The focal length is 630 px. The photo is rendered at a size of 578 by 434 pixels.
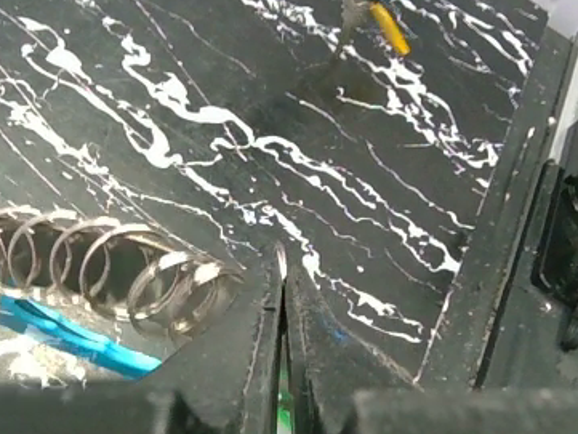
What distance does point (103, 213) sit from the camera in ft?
0.995

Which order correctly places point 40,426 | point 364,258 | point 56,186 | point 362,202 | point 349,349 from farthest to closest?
point 362,202, point 364,258, point 56,186, point 349,349, point 40,426

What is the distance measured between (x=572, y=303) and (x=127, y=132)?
11.60 inches

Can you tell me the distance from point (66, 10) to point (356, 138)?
19.3cm

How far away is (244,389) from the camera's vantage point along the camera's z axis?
0.080 meters

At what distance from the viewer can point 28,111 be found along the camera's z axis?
317 mm

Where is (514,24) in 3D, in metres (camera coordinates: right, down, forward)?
(0.212, -0.181, 0.583)

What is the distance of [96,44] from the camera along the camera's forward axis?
0.361 meters

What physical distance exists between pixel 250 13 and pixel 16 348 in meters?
0.277

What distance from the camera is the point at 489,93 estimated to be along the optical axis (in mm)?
501

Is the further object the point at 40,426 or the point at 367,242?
the point at 367,242

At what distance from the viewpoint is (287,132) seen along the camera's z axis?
1.262ft

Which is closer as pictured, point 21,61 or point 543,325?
point 21,61

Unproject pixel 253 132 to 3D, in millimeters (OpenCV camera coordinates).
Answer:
(-21, -51, 373)

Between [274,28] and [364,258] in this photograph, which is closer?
[364,258]

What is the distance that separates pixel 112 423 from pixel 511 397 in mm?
23

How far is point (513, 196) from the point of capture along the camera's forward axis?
447 mm

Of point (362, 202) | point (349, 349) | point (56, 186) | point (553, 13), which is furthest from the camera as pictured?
point (553, 13)

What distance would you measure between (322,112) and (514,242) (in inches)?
6.15

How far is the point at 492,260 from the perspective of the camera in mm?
403

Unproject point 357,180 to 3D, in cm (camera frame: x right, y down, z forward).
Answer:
(4.2, -2.3, 38.7)

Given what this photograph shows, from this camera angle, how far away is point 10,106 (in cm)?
31.5

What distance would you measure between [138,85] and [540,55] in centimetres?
40.4
